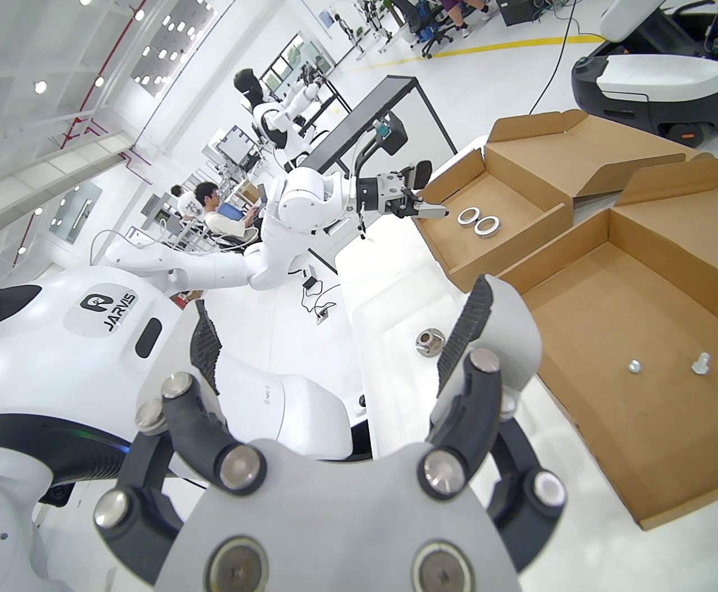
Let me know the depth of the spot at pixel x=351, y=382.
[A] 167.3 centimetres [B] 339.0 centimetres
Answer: [A] 167.3 centimetres
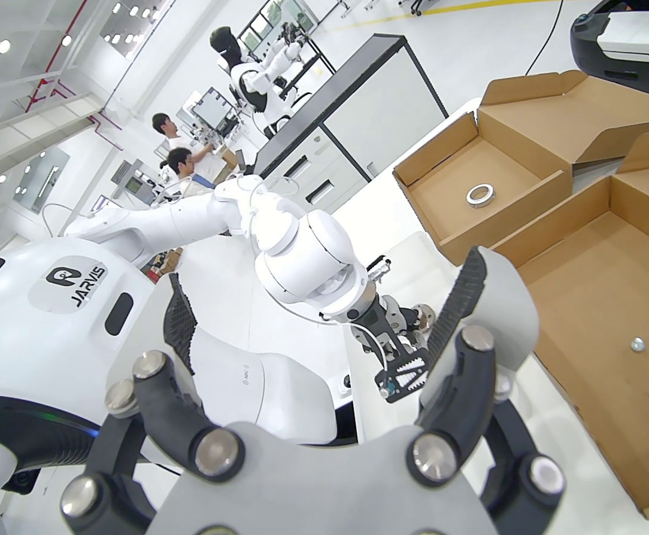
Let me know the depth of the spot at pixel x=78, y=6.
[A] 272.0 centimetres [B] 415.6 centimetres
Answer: [B] 415.6 centimetres
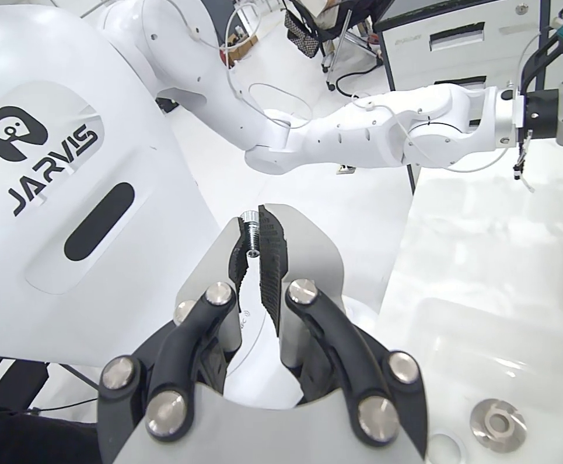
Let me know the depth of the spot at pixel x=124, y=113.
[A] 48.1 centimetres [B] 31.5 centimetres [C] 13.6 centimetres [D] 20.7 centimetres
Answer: [D] 20.7 centimetres
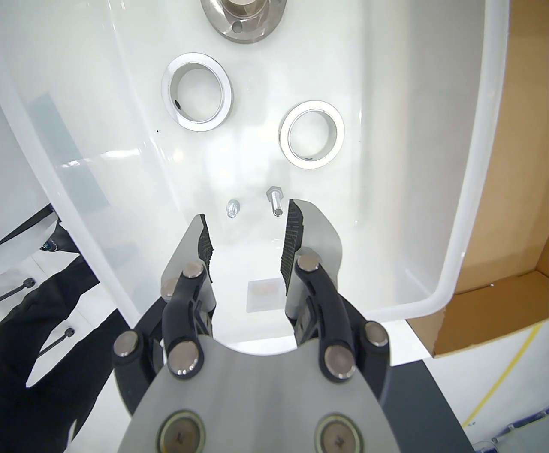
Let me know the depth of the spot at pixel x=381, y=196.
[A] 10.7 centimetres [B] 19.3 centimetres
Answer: [B] 19.3 centimetres
